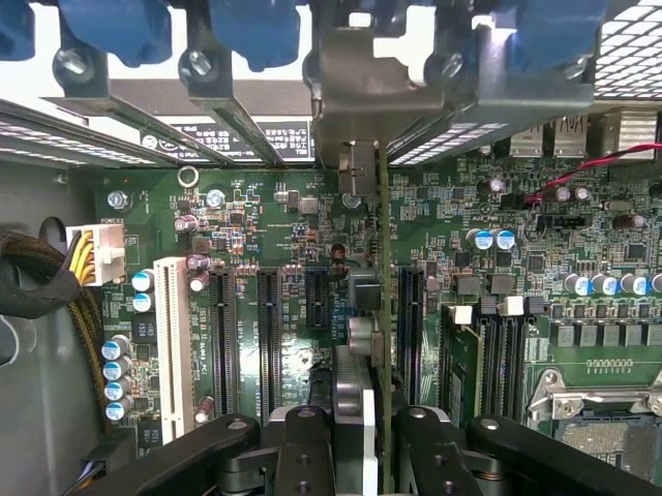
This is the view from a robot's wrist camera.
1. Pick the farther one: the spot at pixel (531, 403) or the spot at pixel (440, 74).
The spot at pixel (531, 403).
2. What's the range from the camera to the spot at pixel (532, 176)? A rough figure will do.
About 7 inches.
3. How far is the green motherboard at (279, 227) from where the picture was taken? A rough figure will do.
About 7 inches.
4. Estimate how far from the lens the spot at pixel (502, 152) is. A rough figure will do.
About 7 inches.
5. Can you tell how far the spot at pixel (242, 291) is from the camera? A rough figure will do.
About 7 inches.
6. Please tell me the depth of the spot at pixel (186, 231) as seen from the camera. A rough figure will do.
About 7 inches.
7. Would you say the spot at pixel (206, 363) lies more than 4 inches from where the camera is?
Yes.
